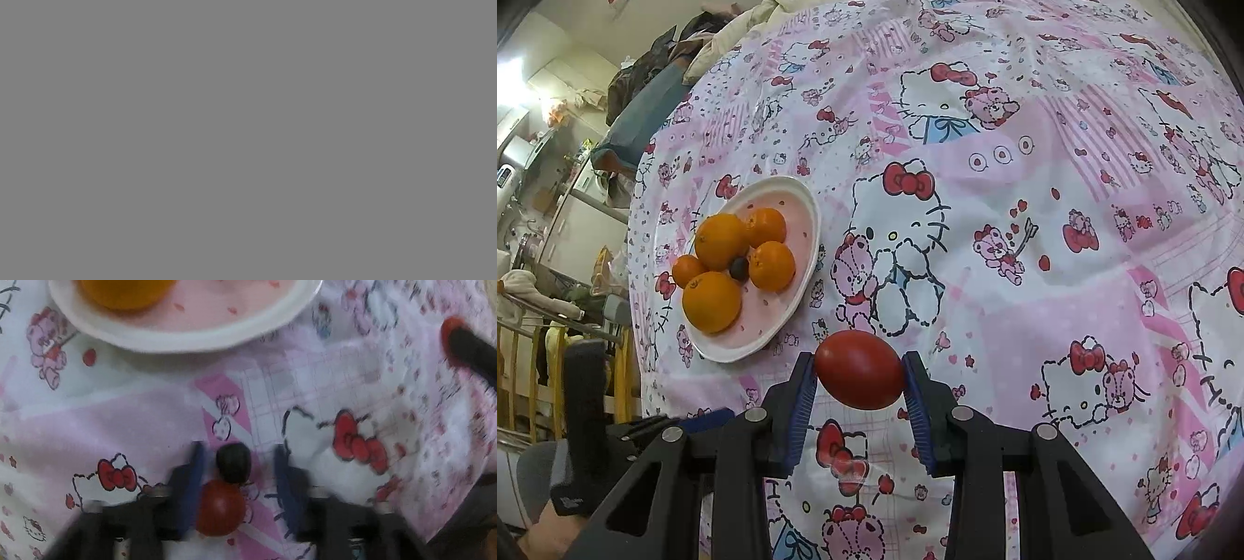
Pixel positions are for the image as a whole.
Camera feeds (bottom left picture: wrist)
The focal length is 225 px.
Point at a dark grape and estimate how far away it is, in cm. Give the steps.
Pixel: (233, 462)
Edges: (233, 442), (233, 484)
Apparent span = 484 - 442 = 42 px
Physical span ~ 2.3 cm
Depth = focal length * physical span / apparent span = 225 * 2.3 / 42 = 12.3 cm
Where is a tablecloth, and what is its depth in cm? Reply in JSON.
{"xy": [128, 421], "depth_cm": 11.2}
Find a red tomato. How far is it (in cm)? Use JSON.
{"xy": [221, 507], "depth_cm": 10.4}
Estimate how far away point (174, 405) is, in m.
0.12
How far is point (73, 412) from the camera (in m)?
0.10
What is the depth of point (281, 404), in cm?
13.6
